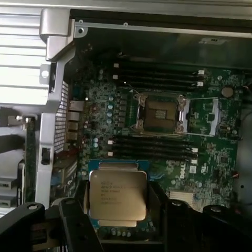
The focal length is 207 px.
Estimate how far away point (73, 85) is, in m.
0.38
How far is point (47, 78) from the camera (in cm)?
25.0
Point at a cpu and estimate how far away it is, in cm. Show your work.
Location: (117, 195)
Edges: (115, 226), (116, 162)
Apparent span = sqrt((116 - 115)^2 + (226 - 162)^2) = 64 px
Physical span ≈ 4.2 cm
Depth = focal length * physical span / apparent span = 207 * 4.2 / 64 = 13.6 cm
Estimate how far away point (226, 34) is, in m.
0.22
